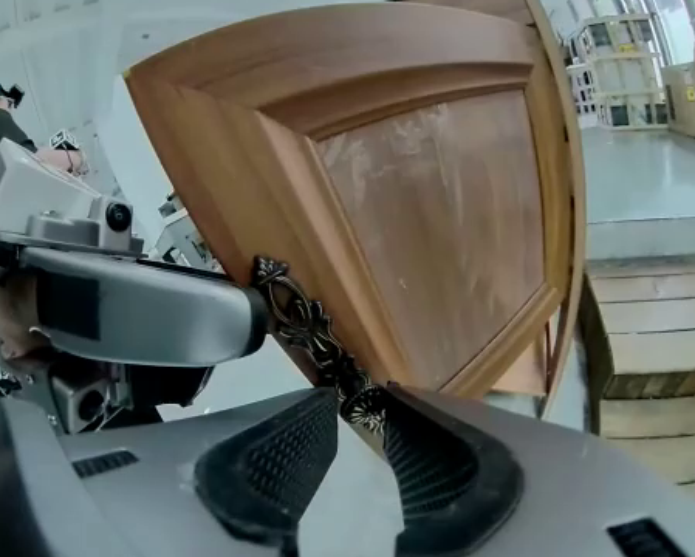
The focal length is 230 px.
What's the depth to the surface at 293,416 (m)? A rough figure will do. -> 0.08
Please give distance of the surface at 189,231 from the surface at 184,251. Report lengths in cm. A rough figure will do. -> 9
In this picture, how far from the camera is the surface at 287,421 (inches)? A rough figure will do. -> 3
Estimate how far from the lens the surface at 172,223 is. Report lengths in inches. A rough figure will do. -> 35
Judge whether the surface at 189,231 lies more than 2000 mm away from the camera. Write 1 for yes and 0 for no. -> 0
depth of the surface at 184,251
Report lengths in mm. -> 951
